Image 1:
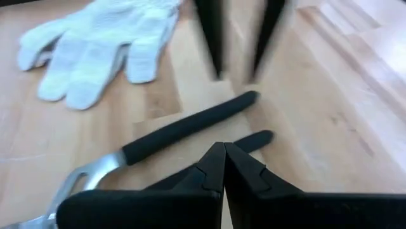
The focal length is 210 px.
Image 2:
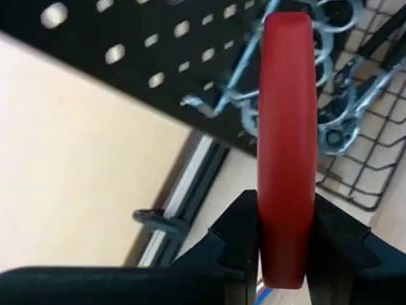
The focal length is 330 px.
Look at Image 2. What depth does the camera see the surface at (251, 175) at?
39.5 cm.
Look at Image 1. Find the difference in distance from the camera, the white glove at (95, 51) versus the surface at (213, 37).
10.0 cm.
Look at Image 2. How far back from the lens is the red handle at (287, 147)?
7.8 cm.
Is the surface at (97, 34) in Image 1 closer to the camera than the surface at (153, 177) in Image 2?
Yes.
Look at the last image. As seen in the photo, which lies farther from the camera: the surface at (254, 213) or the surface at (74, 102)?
The surface at (74, 102).
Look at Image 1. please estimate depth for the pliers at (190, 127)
15.1 cm.
